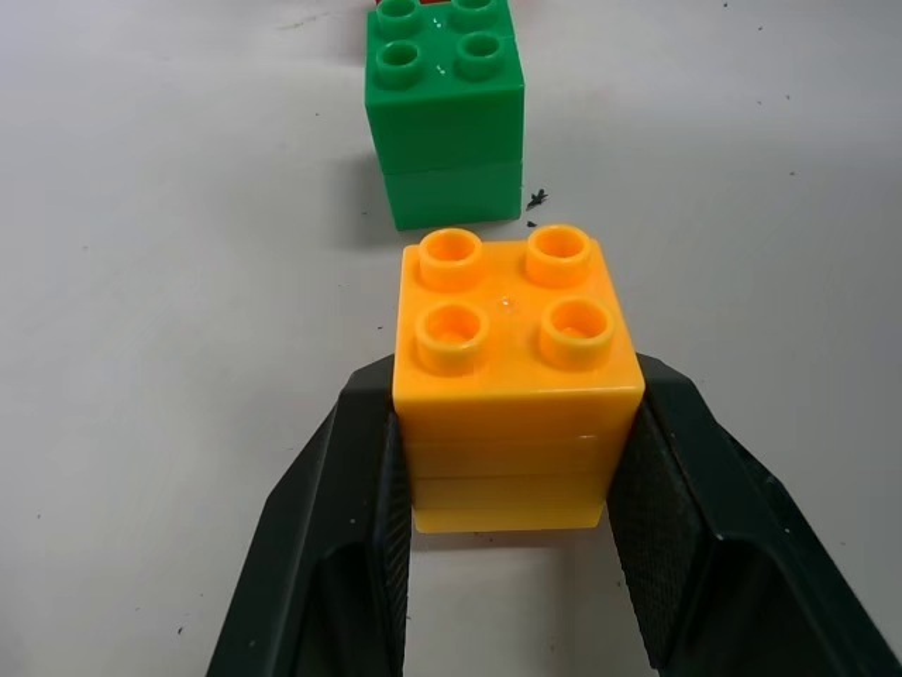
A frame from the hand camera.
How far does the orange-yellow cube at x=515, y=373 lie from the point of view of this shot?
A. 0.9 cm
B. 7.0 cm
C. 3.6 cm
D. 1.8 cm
B

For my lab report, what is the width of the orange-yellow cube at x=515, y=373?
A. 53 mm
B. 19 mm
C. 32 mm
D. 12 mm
C

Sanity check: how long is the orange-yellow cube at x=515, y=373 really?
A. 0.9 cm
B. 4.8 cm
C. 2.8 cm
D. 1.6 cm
B

